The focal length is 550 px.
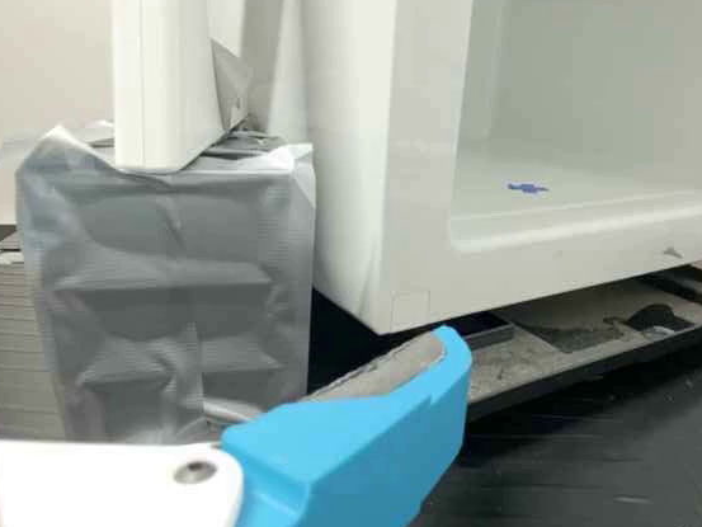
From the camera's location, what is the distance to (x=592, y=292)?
13.00 inches

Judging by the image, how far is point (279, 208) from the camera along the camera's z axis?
0.192 m

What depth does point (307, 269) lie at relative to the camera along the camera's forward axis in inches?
7.92

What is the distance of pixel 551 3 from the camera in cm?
49.1

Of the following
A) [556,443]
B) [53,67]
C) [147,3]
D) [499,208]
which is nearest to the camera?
[147,3]

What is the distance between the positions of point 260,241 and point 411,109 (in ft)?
0.238

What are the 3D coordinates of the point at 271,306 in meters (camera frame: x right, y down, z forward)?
(-0.029, 0.016, 0.205)

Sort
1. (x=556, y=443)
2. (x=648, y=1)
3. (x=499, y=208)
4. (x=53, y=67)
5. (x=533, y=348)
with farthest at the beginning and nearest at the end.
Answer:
(x=53, y=67) → (x=648, y=1) → (x=499, y=208) → (x=533, y=348) → (x=556, y=443)

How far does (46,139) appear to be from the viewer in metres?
0.176

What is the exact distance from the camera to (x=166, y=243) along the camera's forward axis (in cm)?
19.2

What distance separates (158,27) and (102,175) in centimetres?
4.9

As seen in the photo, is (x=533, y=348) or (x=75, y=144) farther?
(x=533, y=348)

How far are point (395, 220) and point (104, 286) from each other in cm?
10.6

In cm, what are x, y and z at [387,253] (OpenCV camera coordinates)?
(1.4, -0.4, 21.6)

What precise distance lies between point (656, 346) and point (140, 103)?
0.799 feet

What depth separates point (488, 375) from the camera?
0.740ft

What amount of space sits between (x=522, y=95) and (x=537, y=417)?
377mm

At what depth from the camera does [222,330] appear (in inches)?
8.14

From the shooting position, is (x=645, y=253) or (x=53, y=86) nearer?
(x=645, y=253)

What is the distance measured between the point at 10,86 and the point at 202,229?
82.8 cm

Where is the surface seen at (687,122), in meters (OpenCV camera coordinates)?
(0.242, -0.102, 0.394)

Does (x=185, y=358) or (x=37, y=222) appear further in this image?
(x=185, y=358)

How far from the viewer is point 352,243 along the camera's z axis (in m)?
0.228
